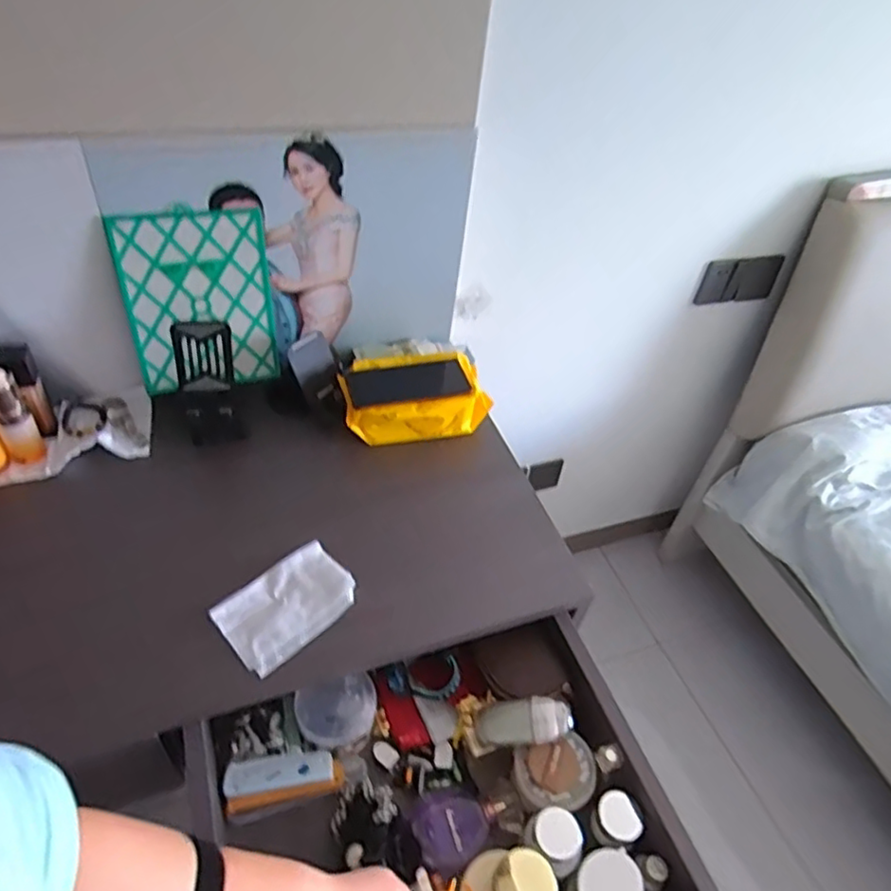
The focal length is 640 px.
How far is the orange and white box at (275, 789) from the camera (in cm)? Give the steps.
Opposite edges: (223, 794), (343, 771)
Actual size ≈ 12.4 cm
Apparent size = √((343 − 223)² + (794 − 771)²) = 122 px
Depth = focal length × actual size / apparent size = 640 × 12.4 / 122 = 65.0 cm
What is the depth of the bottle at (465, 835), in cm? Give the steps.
Opposite edges: (409, 808), (514, 808)
Actual size ≈ 10.4 cm
Apparent size = 514 − 409 = 105 px
Depth = focal length × actual size / apparent size = 640 × 10.4 / 105 = 63.4 cm
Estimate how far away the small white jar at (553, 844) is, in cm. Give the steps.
Opposite edges: (530, 819), (577, 867)
Actual size ≈ 6.3 cm
Apparent size = √((577 − 530)² + (867 − 819)²) = 67 px
Depth = focal length × actual size / apparent size = 640 × 6.3 / 67 = 60.2 cm
